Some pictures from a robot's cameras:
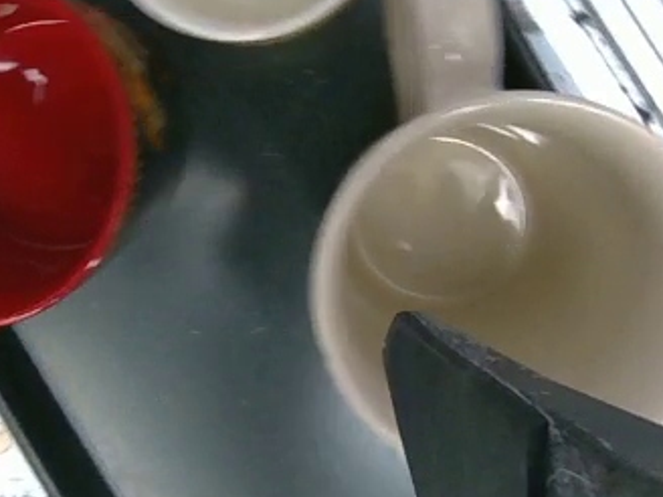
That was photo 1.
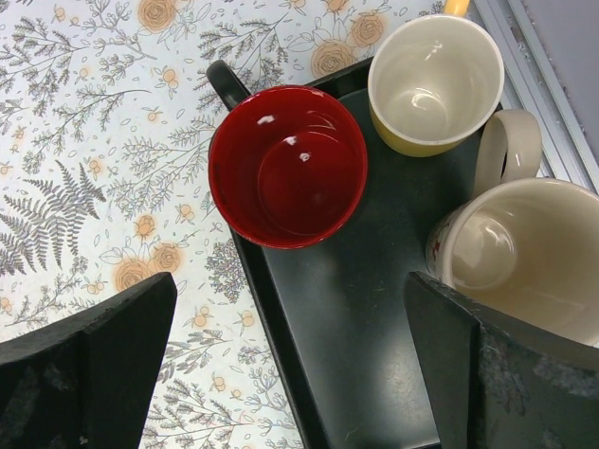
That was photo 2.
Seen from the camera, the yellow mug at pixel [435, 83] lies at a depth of 330 mm.
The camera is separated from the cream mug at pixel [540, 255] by 295 mm.
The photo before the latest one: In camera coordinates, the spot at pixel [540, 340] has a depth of 298 mm.
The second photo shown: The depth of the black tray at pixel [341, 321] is 367 mm.
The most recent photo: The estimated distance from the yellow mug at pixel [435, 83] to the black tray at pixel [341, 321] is 215 mm.
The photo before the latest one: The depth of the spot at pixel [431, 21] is 215 mm.
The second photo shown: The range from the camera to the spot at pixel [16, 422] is 64 mm.
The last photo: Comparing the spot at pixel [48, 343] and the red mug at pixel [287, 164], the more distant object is the red mug at pixel [287, 164].
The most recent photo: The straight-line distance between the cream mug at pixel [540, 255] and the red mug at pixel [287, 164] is 210 mm.
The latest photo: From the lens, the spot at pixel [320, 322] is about 369 mm away.
